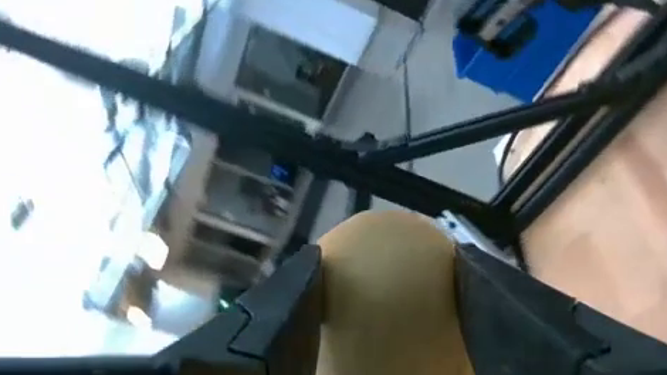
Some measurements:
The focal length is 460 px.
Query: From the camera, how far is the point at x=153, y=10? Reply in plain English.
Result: 4.33m from the camera.
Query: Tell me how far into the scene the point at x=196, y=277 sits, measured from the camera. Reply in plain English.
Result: The camera is 4.90m from the point at x=196, y=277.
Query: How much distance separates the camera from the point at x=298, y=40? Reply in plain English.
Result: 5.31m from the camera.
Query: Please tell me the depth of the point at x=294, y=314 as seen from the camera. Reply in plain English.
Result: The point at x=294, y=314 sits about 0.07m away.
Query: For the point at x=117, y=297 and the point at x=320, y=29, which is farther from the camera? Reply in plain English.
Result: The point at x=320, y=29 lies farther out.
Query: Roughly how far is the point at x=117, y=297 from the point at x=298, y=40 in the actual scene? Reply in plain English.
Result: About 3.34m apart.
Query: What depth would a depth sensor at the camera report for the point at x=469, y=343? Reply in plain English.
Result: Roughly 0.09m.
